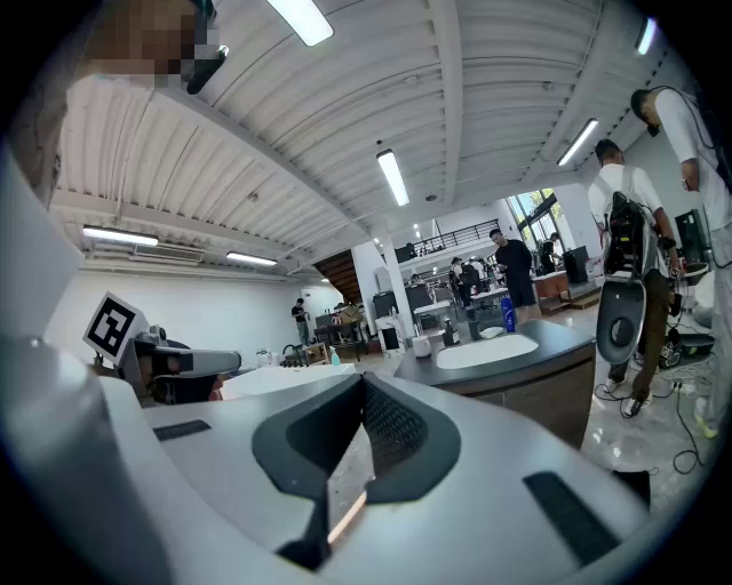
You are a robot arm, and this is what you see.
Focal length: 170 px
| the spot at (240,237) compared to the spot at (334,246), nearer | The spot at (240,237) |
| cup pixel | (422,345) |
